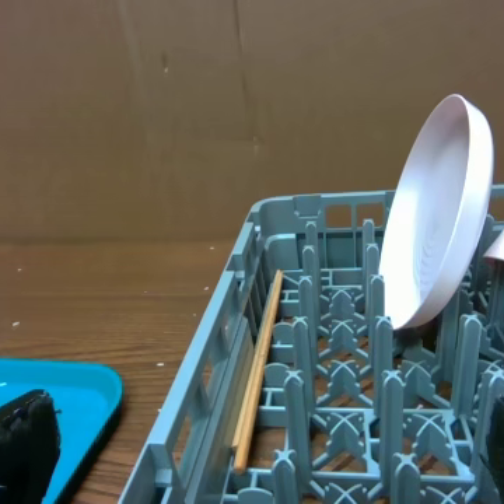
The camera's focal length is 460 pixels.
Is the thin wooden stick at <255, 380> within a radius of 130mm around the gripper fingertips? No
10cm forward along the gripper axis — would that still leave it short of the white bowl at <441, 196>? Yes
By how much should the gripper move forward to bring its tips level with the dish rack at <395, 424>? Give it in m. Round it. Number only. 0.11
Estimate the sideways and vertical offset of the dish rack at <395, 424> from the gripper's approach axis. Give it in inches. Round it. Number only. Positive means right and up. [3, -5]
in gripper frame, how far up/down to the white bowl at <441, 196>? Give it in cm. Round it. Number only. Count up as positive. -5
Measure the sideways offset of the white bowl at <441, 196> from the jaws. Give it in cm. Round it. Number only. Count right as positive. 14
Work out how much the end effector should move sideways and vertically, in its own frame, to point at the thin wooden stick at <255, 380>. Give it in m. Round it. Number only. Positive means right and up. [-0.01, -0.16]
